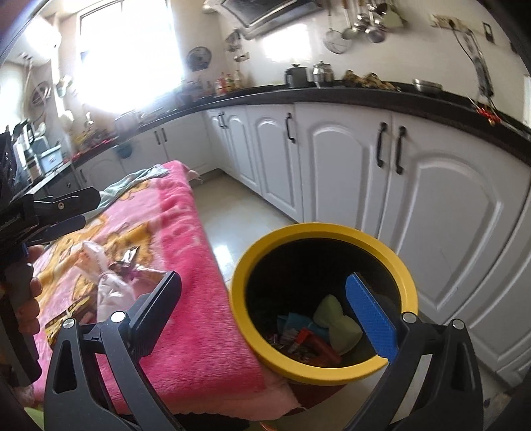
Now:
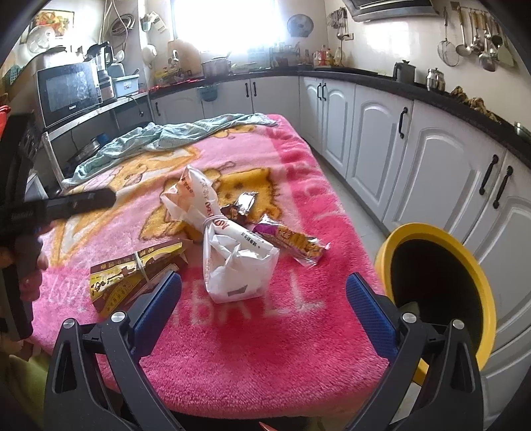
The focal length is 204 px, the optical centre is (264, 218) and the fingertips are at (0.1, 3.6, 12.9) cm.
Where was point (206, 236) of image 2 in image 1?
[98, 288]
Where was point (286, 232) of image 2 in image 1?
[146, 273]
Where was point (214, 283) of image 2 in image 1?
[100, 316]
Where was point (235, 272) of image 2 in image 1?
[111, 307]
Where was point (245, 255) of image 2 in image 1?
[112, 295]
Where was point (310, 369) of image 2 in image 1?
[165, 369]
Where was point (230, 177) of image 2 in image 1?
[122, 237]
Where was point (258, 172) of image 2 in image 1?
[140, 227]
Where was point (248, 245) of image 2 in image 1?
[116, 288]
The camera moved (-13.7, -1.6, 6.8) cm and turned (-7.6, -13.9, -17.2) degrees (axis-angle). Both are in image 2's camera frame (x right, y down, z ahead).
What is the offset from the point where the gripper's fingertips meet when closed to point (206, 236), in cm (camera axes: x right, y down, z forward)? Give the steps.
Same point in image 1: (98, 288)
Lens distortion: too large to triangulate
Depth ≈ 20.0 cm
Right of the camera = (x - centre x) * depth / focal length = (206 - 264) * 20.0 / 204 = -5.7 cm
Down from the camera = (y - centre y) * depth / focal length = (236 - 218) * 20.0 / 204 = 1.8 cm
From the fingertips = (right, down, depth) - fingertips = (-5.7, 1.8, 20.0) - (0.1, 3.6, 12.9) = (-5.8, -1.8, 7.1) cm
If I closed now, would that point be between the fingertips? no
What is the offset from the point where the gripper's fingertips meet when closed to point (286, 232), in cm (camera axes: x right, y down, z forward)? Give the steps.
Same point in image 1: (146, 273)
Lens distortion: too large to triangulate
Depth ≈ 22.1 cm
Right of the camera = (x - centre x) * depth / focal length = (286 - 264) * 22.1 / 204 = 2.4 cm
Down from the camera = (y - centre y) * depth / focal length = (232 - 218) * 22.1 / 204 = 1.5 cm
From the fingertips = (right, down, depth) - fingertips = (2.4, 1.5, 22.1) - (0.1, 3.6, 12.9) = (2.3, -2.1, 9.2) cm
If I closed now, would that point be between the fingertips? no
